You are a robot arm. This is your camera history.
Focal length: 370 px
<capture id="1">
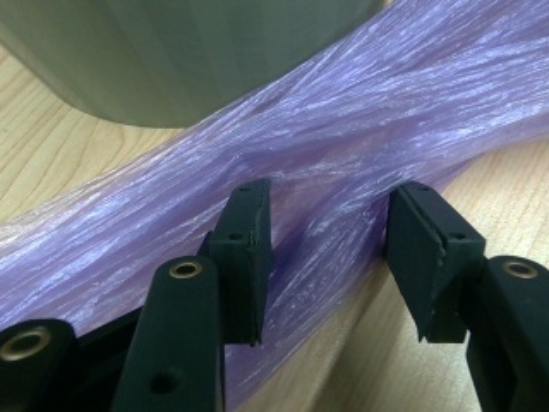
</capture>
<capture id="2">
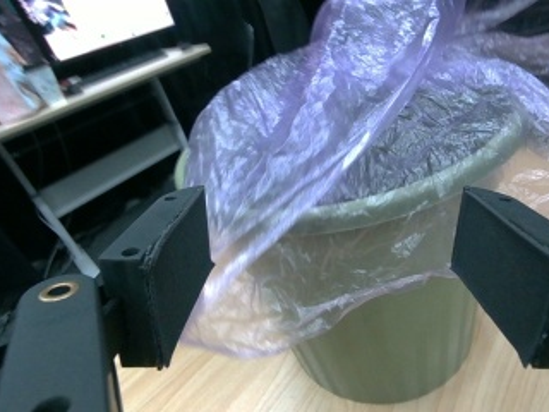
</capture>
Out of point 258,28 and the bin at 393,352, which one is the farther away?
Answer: point 258,28
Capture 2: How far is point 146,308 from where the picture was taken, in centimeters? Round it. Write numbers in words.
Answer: seven centimetres
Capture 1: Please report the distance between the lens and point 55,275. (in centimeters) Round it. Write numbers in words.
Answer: ten centimetres
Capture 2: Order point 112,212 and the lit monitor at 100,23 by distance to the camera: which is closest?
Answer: the lit monitor at 100,23
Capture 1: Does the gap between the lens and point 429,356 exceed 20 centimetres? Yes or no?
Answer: no
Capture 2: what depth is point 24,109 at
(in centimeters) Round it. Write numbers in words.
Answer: one hundred thirty-one centimetres
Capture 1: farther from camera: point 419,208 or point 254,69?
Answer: point 254,69
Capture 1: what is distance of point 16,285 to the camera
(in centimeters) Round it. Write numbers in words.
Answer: ten centimetres
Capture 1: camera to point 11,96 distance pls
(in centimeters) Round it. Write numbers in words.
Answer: fifteen centimetres
